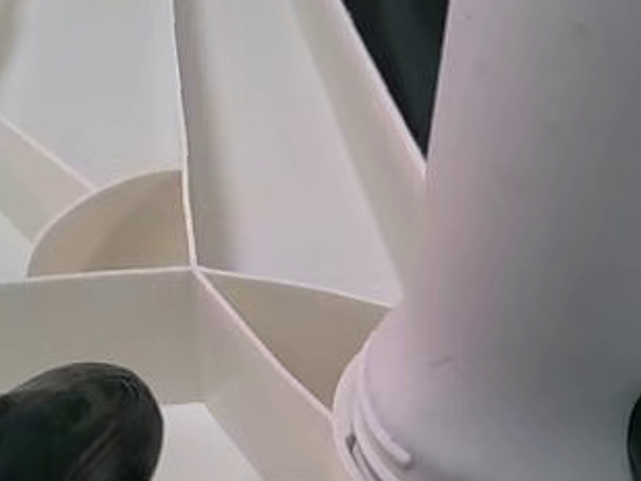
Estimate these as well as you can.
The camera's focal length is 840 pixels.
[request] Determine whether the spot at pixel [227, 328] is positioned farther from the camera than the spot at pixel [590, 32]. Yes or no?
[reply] Yes.
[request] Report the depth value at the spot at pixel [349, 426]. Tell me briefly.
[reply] About 11.3 cm.
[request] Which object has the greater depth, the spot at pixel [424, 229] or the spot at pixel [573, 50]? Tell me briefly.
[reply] The more distant is the spot at pixel [424, 229].
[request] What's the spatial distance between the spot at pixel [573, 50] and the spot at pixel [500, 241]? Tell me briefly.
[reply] Close to 2.1 cm.
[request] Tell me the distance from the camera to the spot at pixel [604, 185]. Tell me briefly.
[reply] 8.2 cm or so.
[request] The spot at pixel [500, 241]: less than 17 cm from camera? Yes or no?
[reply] Yes.
